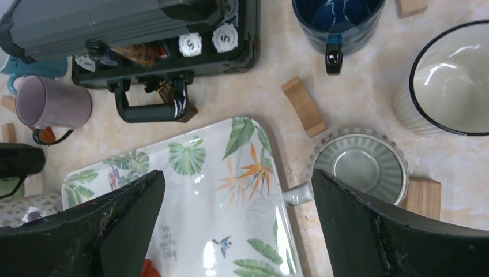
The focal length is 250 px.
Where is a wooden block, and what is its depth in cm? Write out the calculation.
Position in the image: (294, 90)
Opposite edges: (289, 81), (318, 133)
Size in the image = sqrt((318 - 289)**2 + (133 - 81)**2) = 60 px
Real size ~ 7.6 cm
Distance from the camera = focal length * real size / size in the image = 250 * 7.6 / 60 = 31.7 cm
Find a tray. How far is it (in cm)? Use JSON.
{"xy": [223, 233], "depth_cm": 36.9}
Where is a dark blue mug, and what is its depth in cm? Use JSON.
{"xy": [338, 21], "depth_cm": 31.6}
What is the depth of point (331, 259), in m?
0.12
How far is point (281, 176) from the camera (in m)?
0.34
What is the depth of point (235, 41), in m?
0.32
